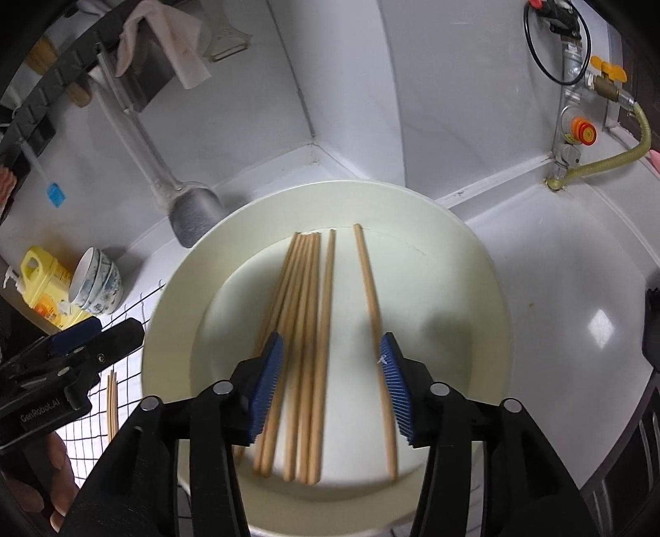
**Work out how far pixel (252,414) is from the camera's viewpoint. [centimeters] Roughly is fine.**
7 cm

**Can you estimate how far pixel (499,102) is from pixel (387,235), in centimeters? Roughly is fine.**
20 cm

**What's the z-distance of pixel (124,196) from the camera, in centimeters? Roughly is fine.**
31 cm

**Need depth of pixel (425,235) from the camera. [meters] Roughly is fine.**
0.21 m

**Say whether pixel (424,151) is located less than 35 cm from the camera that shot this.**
yes

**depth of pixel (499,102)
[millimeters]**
168 mm

